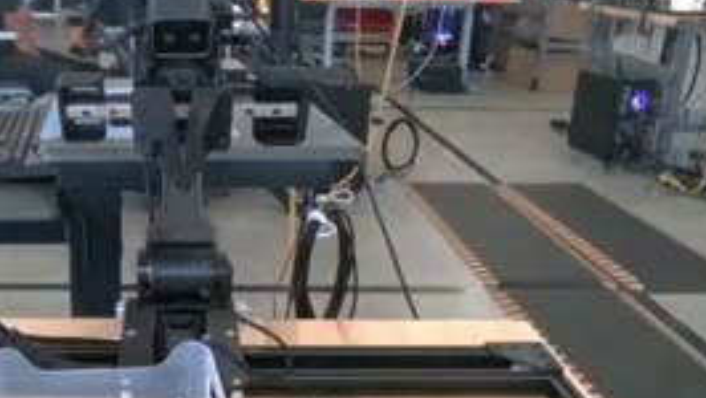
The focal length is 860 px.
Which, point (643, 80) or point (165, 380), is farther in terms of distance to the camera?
point (643, 80)

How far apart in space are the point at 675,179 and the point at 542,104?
1.59 m

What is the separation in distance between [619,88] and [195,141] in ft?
15.65

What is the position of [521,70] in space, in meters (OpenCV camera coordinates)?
(1.049, -0.818, 6.067)

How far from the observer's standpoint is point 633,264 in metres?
3.72

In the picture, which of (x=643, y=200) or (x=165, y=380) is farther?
(x=643, y=200)

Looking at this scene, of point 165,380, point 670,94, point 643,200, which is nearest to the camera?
point 165,380

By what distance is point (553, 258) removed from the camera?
12.081 ft

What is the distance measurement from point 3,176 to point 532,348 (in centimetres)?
75.5

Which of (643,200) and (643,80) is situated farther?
(643,80)

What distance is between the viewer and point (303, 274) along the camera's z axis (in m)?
1.76

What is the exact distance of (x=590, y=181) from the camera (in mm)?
4874

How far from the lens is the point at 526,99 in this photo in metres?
6.40

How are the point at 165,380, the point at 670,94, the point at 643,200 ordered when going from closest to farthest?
the point at 165,380 → the point at 643,200 → the point at 670,94

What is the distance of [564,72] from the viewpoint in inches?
238.67

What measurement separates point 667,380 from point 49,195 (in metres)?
2.16

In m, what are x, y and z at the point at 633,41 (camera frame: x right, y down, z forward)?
(1.592, -0.904, 5.609)

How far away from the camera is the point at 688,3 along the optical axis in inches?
196.49

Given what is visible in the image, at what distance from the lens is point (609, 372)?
277.7 centimetres

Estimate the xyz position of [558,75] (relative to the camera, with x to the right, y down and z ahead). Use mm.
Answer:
(1279, -775, 6063)

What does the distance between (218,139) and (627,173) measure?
4.66m

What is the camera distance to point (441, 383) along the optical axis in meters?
0.86

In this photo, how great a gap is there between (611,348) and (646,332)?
20.2cm
